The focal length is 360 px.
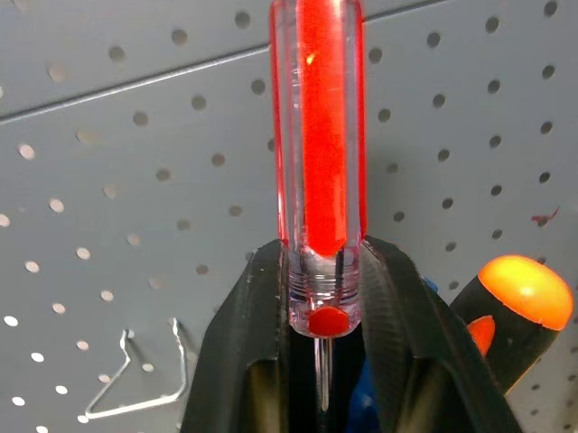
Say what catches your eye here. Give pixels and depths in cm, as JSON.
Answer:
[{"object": "screwdriver", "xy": [318, 162], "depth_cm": 8.4}]

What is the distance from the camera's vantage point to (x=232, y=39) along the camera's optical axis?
0.453 feet

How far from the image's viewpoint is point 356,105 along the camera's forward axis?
0.08 meters

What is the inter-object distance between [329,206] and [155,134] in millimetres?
98

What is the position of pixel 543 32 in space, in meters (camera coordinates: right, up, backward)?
(0.106, 0.077, -0.146)

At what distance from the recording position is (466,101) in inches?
6.13

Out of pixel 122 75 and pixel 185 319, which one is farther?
pixel 185 319

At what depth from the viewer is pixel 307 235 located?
0.292ft

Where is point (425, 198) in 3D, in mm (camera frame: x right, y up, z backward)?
(67, 10, -173)

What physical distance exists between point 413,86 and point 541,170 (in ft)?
0.27

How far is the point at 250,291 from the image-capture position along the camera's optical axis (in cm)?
7.4

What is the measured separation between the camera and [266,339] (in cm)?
6.3

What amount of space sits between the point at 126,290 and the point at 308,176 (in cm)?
13.3

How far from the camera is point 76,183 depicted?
155 millimetres

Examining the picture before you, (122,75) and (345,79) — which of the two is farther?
(122,75)

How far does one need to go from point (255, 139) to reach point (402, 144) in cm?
6.6

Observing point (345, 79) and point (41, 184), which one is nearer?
point (345, 79)

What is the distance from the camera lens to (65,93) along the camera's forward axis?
0.14 m
